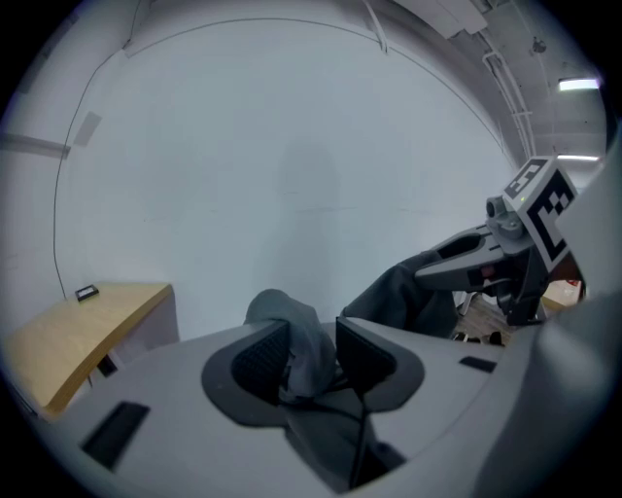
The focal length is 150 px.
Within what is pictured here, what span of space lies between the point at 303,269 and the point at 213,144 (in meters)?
0.61

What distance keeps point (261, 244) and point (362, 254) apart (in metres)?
0.45

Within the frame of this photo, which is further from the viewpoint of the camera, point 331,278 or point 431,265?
point 331,278

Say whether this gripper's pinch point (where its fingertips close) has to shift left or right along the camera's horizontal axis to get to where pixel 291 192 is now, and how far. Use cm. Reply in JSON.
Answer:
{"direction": "left", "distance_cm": 8.5}

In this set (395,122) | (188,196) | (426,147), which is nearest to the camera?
(188,196)

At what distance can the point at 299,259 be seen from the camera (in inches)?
23.72

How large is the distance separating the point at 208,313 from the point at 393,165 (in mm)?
1110

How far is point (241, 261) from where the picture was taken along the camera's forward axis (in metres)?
0.55

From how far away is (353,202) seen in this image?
0.60 meters

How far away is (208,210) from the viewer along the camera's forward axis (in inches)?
18.59

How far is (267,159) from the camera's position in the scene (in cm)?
48.1

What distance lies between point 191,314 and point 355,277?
0.80 meters

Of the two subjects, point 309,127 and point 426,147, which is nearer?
point 309,127

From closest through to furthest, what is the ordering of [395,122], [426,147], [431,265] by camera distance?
1. [431,265]
2. [395,122]
3. [426,147]

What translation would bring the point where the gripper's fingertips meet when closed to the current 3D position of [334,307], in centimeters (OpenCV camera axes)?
(10.9, 24.6, 58.7)

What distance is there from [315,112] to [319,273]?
2.251ft

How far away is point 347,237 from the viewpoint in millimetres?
631

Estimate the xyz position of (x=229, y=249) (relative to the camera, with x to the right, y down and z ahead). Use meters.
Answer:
(-0.318, 0.006, 0.527)

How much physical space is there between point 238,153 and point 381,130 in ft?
2.11

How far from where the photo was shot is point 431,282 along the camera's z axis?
0.13 meters

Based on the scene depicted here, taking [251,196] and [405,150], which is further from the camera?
[405,150]

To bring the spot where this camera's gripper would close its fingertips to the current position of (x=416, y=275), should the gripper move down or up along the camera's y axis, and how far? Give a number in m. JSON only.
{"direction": "up", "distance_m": 0.022}

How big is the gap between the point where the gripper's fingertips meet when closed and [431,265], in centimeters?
12.8

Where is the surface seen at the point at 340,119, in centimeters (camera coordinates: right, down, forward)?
(12.4, -54.8, 49.6)

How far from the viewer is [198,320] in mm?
544

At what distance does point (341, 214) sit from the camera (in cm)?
60.0

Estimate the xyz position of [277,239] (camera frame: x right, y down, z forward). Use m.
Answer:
(-0.133, -0.033, 0.564)
